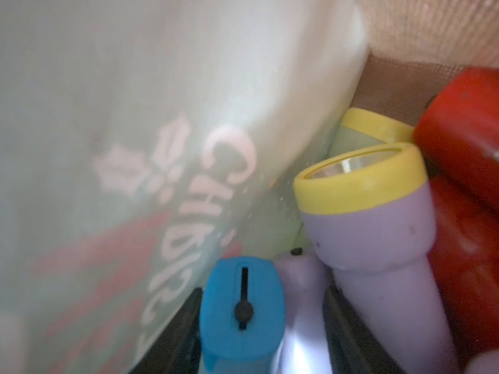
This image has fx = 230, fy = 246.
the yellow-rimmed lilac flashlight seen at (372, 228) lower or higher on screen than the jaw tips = higher
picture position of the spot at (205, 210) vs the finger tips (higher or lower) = higher
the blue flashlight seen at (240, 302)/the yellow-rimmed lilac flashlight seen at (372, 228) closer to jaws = blue flashlight
